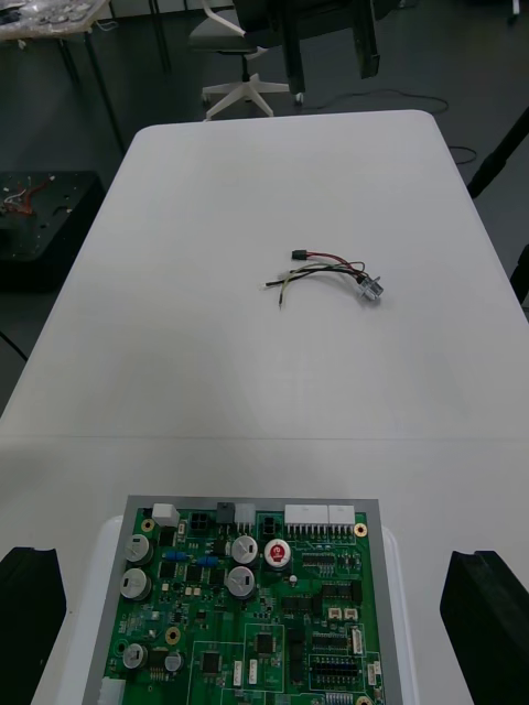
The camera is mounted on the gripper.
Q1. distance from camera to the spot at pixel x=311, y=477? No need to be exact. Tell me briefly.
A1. From where the picture was taken, the spot at pixel x=311, y=477 is about 49 centimetres away.

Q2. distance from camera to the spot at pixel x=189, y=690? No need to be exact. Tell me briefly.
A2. From where the picture was taken, the spot at pixel x=189, y=690 is about 26 centimetres away.

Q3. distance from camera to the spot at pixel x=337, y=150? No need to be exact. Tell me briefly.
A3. From where the picture was taken, the spot at pixel x=337, y=150 is about 95 centimetres away.

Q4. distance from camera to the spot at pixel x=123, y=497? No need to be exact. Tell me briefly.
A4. From where the picture was taken, the spot at pixel x=123, y=497 is about 49 centimetres away.

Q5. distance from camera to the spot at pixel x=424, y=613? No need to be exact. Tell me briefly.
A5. From where the picture was taken, the spot at pixel x=424, y=613 is about 40 centimetres away.

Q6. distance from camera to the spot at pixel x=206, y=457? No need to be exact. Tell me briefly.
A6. From where the picture was taken, the spot at pixel x=206, y=457 is about 52 centimetres away.

